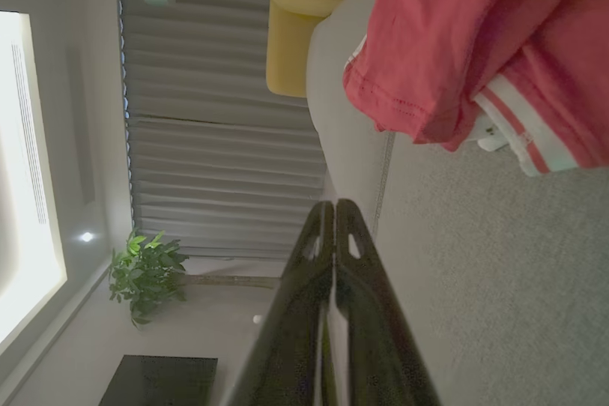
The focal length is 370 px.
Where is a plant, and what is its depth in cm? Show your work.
Location: (145, 271)
Endpoints: (143, 323), (149, 242)
Span in pixels = sqrt((149 - 143)^2 + (323 - 242)^2) = 81 px
Actual span ≈ 73.1 cm
Depth = focal length * actual span / span in pixels = 370 * 73.1 / 81 = 333.9 cm
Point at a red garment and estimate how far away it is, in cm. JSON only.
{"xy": [518, 4], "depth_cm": 13.7}
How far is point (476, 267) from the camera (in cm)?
21.2
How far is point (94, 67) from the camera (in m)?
3.258
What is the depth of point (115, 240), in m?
3.952
